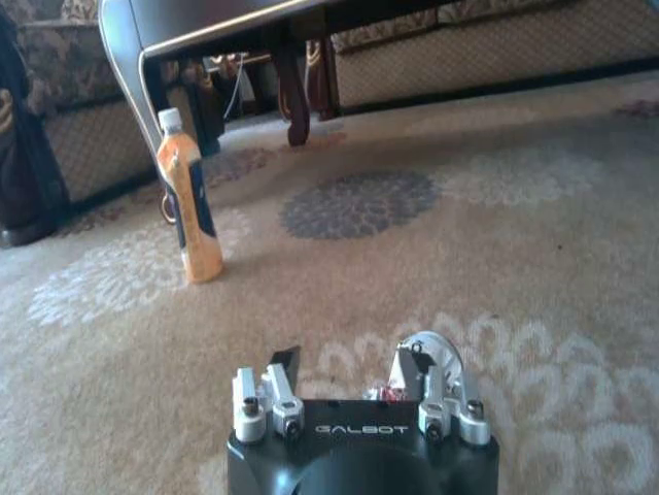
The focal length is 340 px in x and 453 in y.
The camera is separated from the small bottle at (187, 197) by 53.1 centimeters.
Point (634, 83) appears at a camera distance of 118.8 centimeters.
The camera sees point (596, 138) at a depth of 78.8 centimeters.
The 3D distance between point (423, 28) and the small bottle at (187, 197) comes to 140.6 centimeters.
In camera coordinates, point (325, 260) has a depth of 55.9 centimeters.
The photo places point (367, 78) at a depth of 172.5 centimeters.
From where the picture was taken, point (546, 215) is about 54.1 centimeters away.
